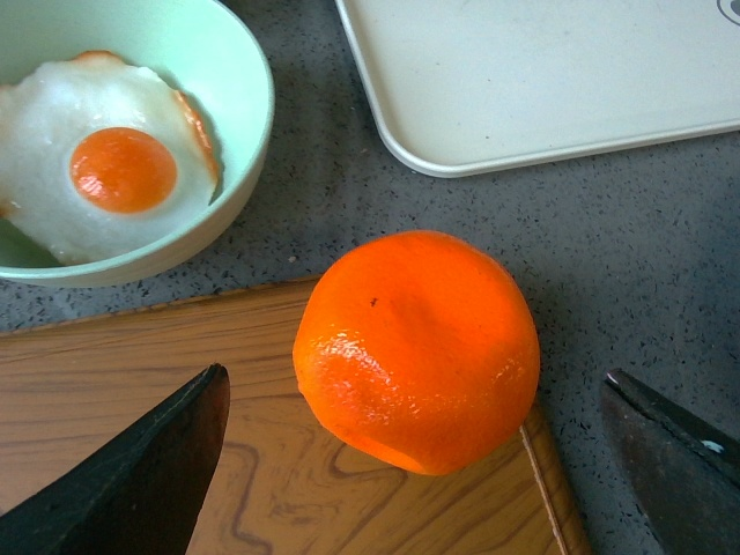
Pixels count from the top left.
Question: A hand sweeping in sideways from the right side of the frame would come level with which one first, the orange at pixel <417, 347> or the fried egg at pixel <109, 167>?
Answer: the orange

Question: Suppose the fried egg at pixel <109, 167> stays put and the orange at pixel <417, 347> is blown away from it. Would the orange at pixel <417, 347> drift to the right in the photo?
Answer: yes

